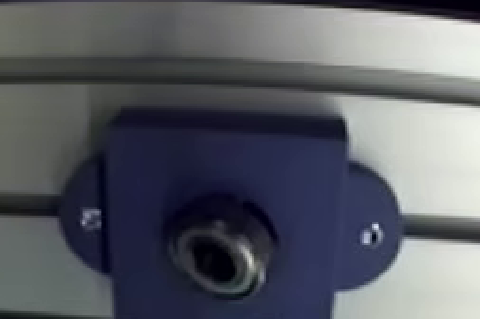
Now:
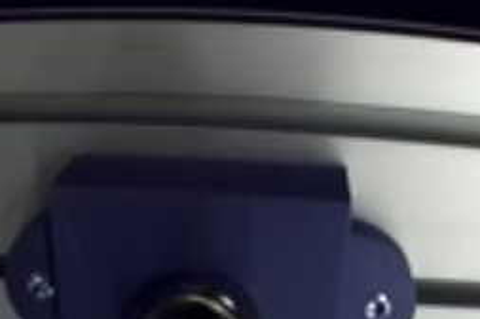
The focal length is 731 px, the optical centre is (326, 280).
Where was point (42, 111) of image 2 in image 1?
[95, 73]
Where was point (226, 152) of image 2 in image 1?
[248, 107]
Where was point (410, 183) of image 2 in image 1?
[398, 132]
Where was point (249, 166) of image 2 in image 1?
[267, 116]
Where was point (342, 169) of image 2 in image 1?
[342, 121]
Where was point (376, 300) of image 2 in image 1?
[370, 230]
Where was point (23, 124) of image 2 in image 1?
[80, 83]
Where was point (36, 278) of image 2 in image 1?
[86, 213]
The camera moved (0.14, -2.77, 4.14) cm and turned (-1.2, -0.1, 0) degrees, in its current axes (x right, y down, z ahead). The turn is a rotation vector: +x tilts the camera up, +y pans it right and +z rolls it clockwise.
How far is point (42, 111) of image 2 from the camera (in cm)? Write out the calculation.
Same point in image 1: (95, 73)
Lens distortion: too large to triangulate
Estimated depth ≈ 18.8 cm
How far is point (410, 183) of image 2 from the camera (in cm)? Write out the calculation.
Same point in image 1: (398, 132)
Lens distortion: small
Corrected for the turn = (398, 132) rotated by (1.2, 0.1, 0) degrees = (400, 116)
Disparity in y = 116 − 183 = -67 px
Pixels from centre = 116 − 280 = -164 px
Depth = (focal length × move down − pixels from centre × move ahead) / disparity = (731 × (-2.77) − (-164) × 4.14) / (-67) = (-2024.87 − (-678.96)) / (-67) = -1345.91 / (-67) = 20.1 cm
